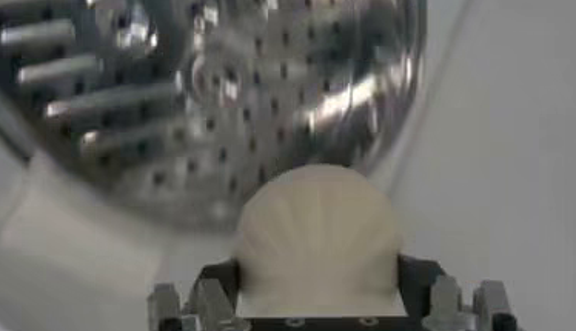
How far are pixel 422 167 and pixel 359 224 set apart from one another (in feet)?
1.419

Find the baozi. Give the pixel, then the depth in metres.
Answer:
(318, 230), 0.226 metres

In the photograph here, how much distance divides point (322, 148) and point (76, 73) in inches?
6.79

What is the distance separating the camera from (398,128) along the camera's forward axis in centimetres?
34.1

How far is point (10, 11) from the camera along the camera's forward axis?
11.45 inches

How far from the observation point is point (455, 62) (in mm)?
675

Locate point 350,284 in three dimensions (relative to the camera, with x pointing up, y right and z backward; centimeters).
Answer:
(-5.1, 2.7, -21.8)

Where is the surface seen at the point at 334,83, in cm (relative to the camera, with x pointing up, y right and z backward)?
(6.3, 3.6, -39.0)

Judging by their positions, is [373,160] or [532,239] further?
[532,239]

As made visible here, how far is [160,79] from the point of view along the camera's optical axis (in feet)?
1.110

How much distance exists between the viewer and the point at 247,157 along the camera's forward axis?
0.369 meters

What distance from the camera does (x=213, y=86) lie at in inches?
14.04

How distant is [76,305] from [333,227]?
0.310m

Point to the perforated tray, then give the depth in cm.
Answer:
[170, 17], 34.2 cm

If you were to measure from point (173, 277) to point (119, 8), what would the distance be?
260 millimetres

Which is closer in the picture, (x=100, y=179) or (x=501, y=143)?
(x=100, y=179)

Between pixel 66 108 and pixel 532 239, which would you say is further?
pixel 532 239

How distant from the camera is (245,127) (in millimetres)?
368

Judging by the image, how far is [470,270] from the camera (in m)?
0.494
